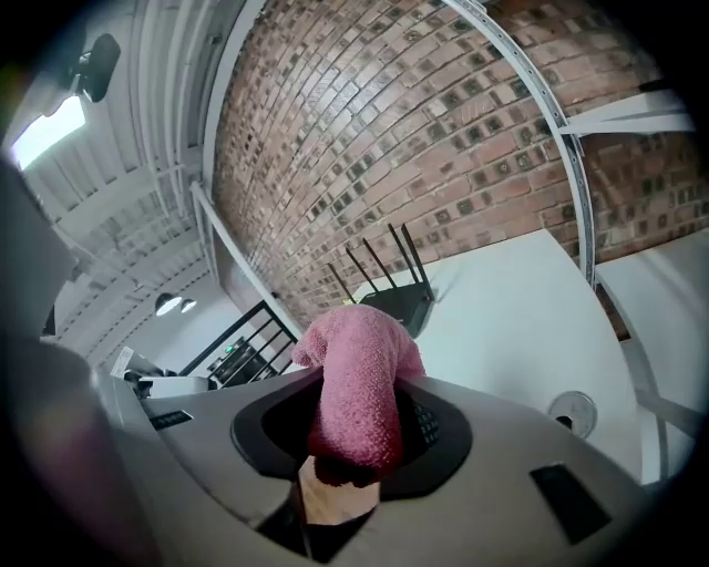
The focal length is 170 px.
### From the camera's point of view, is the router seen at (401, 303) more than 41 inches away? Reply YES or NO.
NO

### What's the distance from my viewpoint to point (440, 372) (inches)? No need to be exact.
About 10 inches

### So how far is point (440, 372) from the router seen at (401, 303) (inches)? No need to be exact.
About 8 inches

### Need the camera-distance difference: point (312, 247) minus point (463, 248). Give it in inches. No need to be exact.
About 19 inches

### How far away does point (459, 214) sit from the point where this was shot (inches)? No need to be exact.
About 19 inches

